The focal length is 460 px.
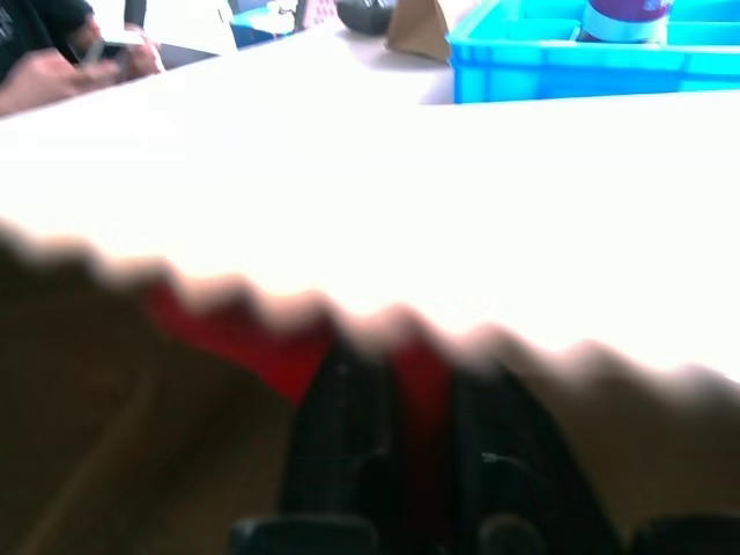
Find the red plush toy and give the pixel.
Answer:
(288,352)

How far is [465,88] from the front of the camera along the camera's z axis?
0.34 metres

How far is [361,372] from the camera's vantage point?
2.94 inches

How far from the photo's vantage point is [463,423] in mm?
68

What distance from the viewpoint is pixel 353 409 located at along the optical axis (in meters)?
0.07

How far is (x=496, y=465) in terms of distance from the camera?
0.07 meters
